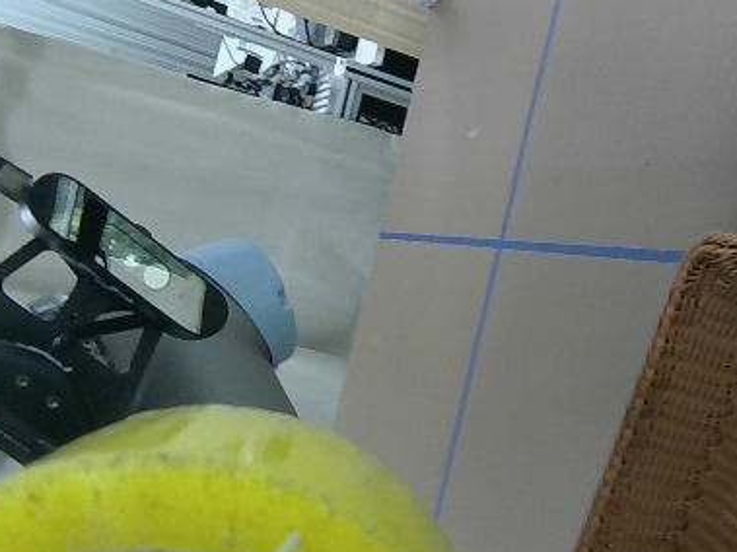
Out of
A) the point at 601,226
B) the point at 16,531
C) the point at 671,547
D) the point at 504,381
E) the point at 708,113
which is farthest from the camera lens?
the point at 504,381

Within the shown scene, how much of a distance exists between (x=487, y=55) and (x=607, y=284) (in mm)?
465

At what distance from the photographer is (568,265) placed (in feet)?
2.893

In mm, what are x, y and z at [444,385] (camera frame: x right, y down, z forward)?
(91, 132, 1076)

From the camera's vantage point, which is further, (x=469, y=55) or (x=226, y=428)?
(x=469, y=55)

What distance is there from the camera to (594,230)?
851 millimetres

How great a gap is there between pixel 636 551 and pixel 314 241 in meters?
1.352

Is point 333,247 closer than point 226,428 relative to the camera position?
No

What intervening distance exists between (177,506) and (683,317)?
552 mm

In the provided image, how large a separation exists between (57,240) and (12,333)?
0.042 meters

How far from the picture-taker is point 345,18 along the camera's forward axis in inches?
71.66

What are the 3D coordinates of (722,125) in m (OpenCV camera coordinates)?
(0.285, -0.122, 0.718)

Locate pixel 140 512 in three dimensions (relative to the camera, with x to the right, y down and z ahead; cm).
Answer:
(-3.3, 3.4, 13.1)

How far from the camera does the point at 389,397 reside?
47.91 inches

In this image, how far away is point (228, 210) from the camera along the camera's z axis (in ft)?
6.147

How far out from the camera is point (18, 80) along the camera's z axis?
173.4 centimetres

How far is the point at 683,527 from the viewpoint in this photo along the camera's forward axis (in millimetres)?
644

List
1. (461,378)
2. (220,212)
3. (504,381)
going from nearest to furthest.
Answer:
(504,381)
(461,378)
(220,212)

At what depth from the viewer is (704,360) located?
2.063ft

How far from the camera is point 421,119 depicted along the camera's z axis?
1.338m

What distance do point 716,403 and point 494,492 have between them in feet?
1.097

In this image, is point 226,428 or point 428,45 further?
point 428,45

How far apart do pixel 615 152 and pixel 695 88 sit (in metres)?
0.109
